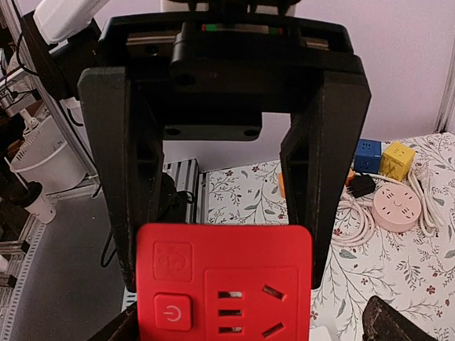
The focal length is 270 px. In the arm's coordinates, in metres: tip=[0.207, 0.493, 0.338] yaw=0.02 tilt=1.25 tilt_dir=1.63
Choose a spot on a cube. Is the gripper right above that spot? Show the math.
Cube: at (224, 298)
Going straight down, the gripper lands at: (255, 316)
Error right in the picture ≈ -0.007 m
Error up in the picture ≈ 0.000 m
Picture right, in the arm's axes = (cos(yaw), sin(yaw)) = (cos(0.02), sin(0.02)) = (1.000, 0.020)
Picture up, in the arm's axes = (-sin(yaw), cos(yaw)) = (-0.020, 1.000)
Move = error right × picture right + error up × picture up = -0.007 × (1.000, 0.020) + 0.000 × (-0.020, 1.000) = (-0.007, 0.000) m
New position = tip + move = (0.207, 0.493) + (-0.007, 0.000) = (0.200, 0.493) m
Length of the move = √((-0.007)² + 0.000²) = 0.007 m
Lined up (within 0.02 m)? 0.007 < 0.02, so yes
